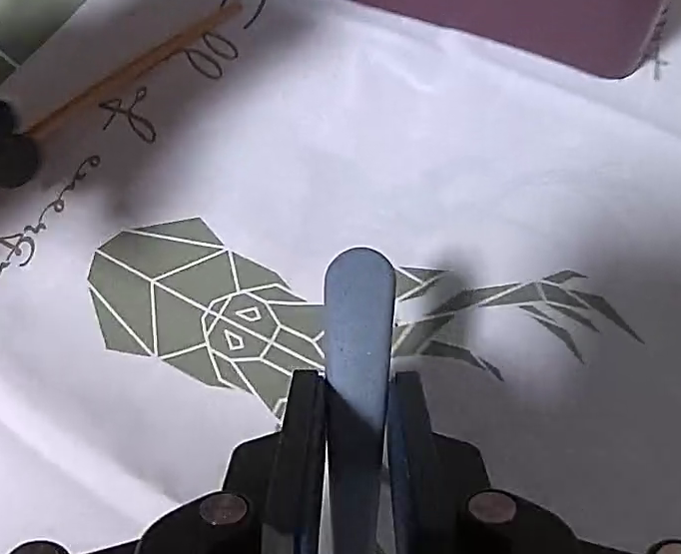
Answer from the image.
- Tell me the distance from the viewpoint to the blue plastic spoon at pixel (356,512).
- roughly 11.8 centimetres
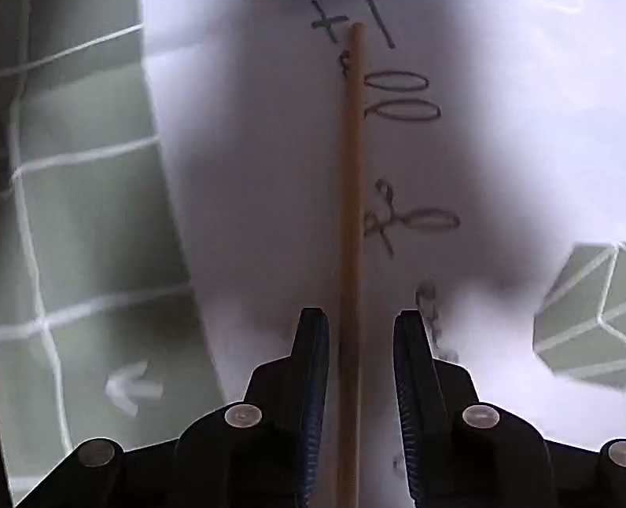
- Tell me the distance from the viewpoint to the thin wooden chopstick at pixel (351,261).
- roughly 13.8 centimetres
